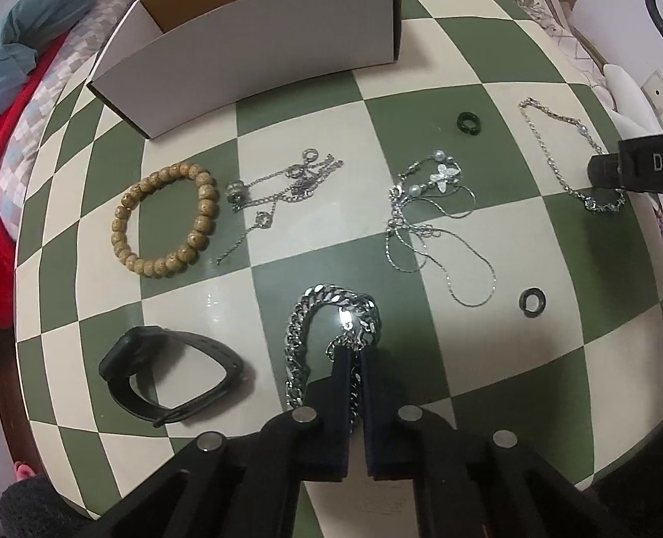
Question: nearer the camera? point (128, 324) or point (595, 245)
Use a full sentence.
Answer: When point (128, 324) and point (595, 245) are compared by distance to the camera, the closer is point (595, 245).

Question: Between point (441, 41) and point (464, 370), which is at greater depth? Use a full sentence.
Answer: Between point (441, 41) and point (464, 370), the greater distance from the camera belongs to point (441, 41).

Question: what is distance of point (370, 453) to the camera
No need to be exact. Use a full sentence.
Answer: From where the picture was taken, point (370, 453) is about 68 millimeters away.

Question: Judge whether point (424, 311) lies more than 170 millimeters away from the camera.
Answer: No.

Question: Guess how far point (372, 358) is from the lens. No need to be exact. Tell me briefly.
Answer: The depth of point (372, 358) is 109 millimeters.

